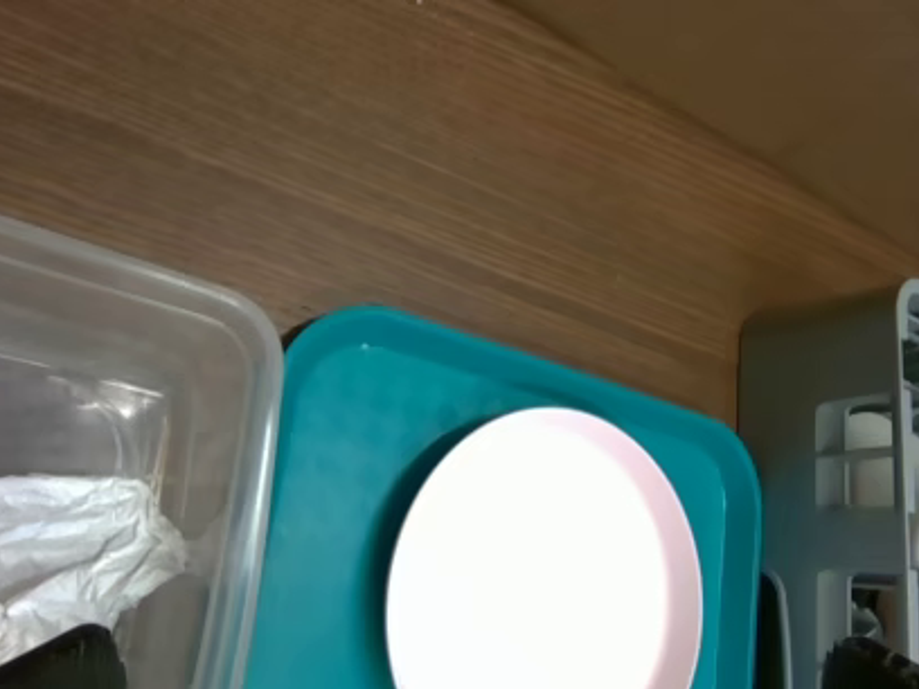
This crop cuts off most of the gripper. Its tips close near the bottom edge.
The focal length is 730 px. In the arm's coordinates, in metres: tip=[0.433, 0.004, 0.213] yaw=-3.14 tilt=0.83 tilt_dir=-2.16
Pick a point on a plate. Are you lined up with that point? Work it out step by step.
Plate: at (546, 586)
Going straight down, the gripper lands at: (235, 607)
Gap right in the image ≈ 0.177 m
Gap up in the image ≈ 0.001 m
Image right, in the arm's axes = (cos(yaw), sin(yaw)) = (cos(-3.14), sin(-3.14)) = (-1.000, -0.002)
Image up, in the arm's axes = (-sin(yaw), cos(yaw)) = (0.002, -1.000)
Move = gap right × image right + gap up × image up = 0.177 × (-1.000, -0.002) + 0.001 × (0.002, -1.000) = (-0.177, -0.001) m
Goal = tip + move = (0.433, 0.004) + (-0.177, -0.001) = (0.256, 0.003) m
Distance to move = √((-0.177)² + (-0.001)²) = 0.177 m
Lined up (within 0.02 m)? 0.177 ≥ 0.02, so no
